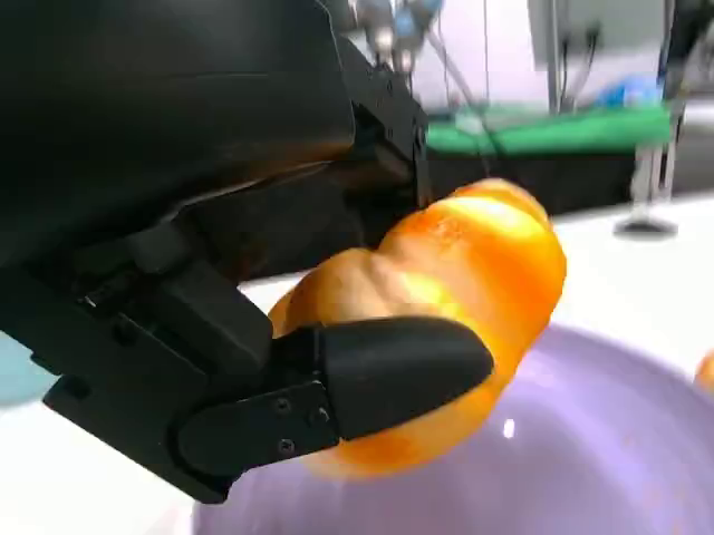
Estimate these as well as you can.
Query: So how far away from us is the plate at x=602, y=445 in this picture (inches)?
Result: about 7.4 in
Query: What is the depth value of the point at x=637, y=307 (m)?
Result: about 0.312 m
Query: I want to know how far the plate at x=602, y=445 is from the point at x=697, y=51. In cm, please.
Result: about 211.1 cm
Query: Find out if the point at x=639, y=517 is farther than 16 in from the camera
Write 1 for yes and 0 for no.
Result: 0
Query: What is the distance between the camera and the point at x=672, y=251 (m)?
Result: about 0.389 m
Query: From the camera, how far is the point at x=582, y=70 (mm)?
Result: about 1222 mm
